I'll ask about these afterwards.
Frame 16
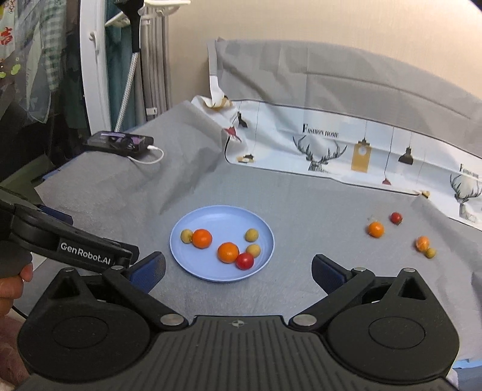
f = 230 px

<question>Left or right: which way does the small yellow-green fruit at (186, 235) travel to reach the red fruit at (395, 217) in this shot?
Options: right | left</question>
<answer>right</answer>
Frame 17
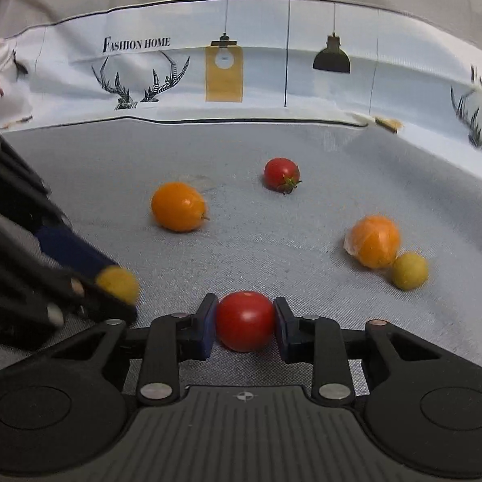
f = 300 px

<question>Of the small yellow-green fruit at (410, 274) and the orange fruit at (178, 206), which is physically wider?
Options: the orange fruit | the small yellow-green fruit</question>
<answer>the orange fruit</answer>
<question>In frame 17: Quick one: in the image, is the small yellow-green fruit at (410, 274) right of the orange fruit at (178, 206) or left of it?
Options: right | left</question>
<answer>right</answer>
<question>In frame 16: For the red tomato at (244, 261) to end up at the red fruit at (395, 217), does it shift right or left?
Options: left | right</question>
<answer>right</answer>
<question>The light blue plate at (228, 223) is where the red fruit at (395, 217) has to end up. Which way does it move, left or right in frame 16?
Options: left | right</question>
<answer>left</answer>
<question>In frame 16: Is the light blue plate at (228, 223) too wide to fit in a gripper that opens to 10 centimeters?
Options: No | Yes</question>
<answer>Yes</answer>
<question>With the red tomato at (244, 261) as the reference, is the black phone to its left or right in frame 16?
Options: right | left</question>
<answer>left</answer>
